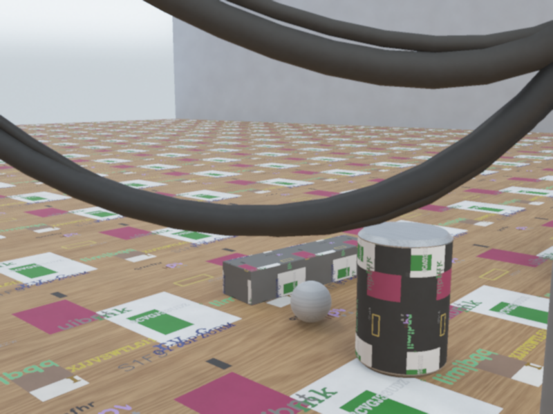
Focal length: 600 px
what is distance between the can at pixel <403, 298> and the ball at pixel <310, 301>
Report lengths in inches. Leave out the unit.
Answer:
5.0
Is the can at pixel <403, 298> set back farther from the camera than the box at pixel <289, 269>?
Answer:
no
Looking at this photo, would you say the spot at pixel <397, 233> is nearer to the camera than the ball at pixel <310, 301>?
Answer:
yes
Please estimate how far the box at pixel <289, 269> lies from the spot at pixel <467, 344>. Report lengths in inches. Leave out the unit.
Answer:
8.1
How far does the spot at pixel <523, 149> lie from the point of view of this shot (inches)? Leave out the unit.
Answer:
94.0
